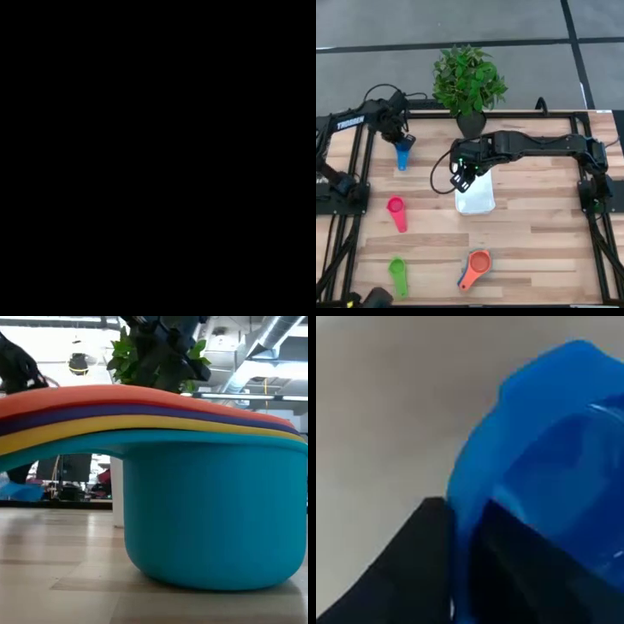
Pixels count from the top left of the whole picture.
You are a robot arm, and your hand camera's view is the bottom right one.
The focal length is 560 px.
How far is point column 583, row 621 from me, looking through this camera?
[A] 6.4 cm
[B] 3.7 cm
A
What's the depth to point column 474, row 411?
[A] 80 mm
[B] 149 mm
B
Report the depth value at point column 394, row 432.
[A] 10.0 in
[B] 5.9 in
B
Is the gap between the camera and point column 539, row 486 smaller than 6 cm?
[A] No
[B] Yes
A
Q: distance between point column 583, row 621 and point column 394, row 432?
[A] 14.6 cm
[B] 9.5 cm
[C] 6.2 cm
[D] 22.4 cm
B
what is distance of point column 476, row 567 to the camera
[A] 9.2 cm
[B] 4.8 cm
A
